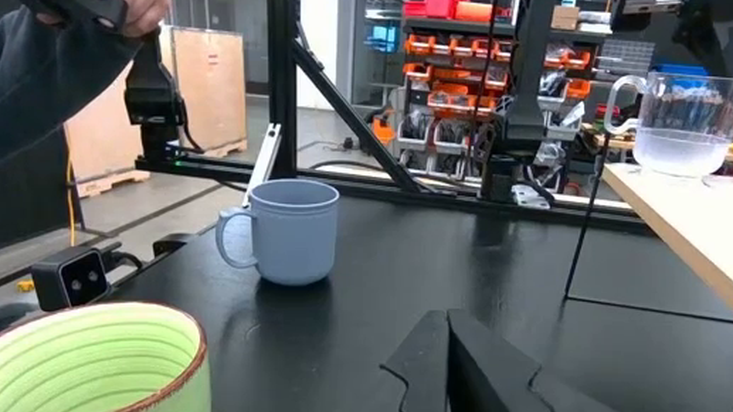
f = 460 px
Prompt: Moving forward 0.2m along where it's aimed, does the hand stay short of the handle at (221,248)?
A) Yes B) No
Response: A

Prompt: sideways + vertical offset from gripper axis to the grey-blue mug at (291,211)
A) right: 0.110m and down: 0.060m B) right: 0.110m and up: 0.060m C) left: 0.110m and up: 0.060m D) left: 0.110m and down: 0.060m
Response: D

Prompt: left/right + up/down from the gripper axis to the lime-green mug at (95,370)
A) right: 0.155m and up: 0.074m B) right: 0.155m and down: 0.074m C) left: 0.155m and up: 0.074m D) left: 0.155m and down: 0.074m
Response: D

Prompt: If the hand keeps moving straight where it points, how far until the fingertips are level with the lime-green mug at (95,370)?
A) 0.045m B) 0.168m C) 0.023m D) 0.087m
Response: D

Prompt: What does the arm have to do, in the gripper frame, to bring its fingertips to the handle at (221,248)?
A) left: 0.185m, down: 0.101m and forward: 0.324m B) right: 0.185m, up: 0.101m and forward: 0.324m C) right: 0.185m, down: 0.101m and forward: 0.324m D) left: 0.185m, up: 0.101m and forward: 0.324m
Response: A

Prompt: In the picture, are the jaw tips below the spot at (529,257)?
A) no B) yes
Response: B

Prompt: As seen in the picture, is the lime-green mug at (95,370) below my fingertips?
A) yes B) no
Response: A

